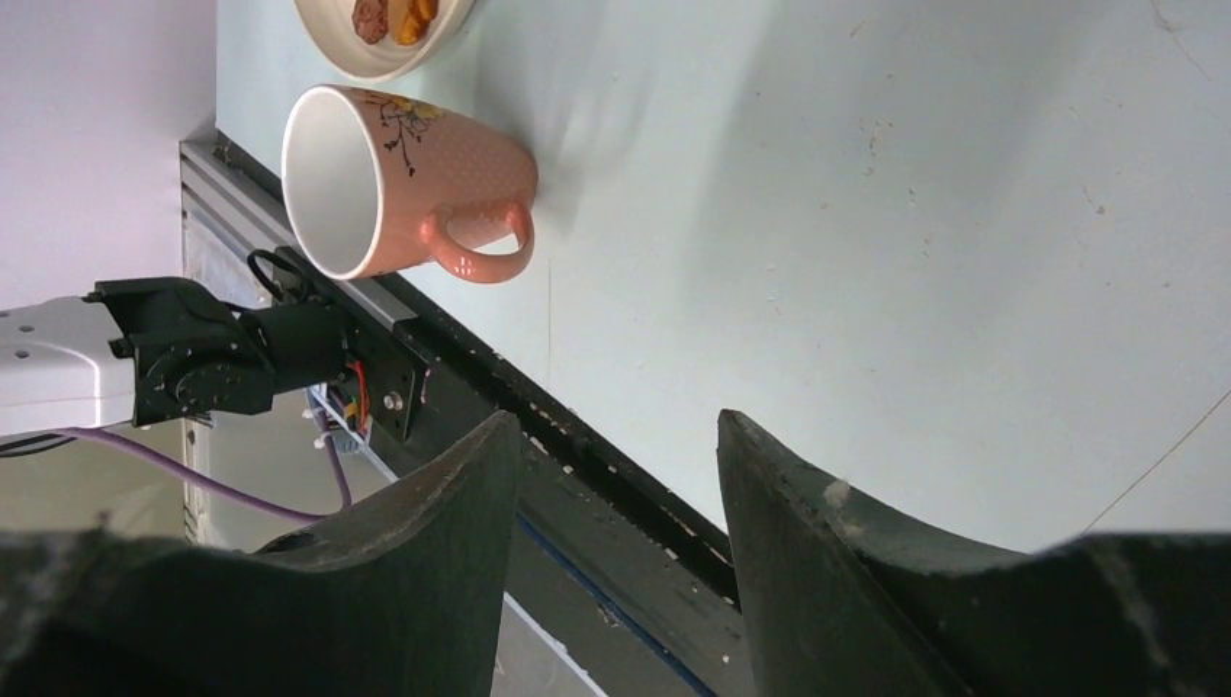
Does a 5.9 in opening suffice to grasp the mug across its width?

yep

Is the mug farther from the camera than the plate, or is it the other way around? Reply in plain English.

Depth comparison of the mug and the plate: the farther is the plate.

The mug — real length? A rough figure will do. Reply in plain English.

The maximum extent of the mug is roughly 5 in.

